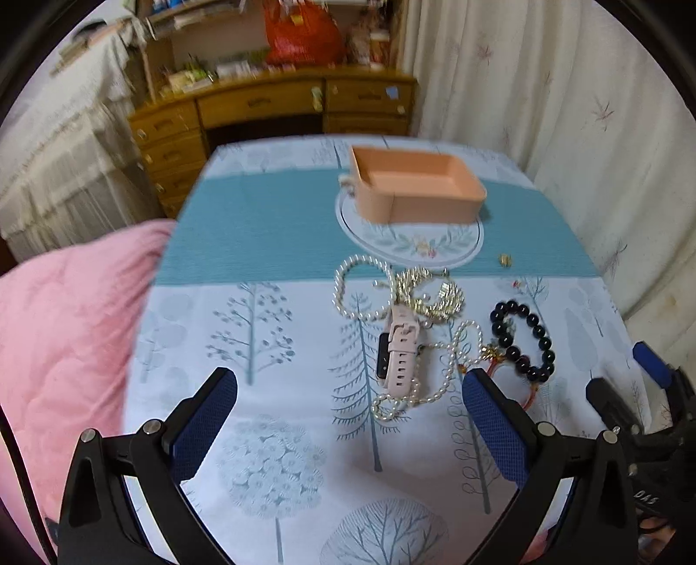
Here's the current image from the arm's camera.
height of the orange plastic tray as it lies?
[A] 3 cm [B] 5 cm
[B]
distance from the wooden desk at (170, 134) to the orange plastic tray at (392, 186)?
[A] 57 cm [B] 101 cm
[B]
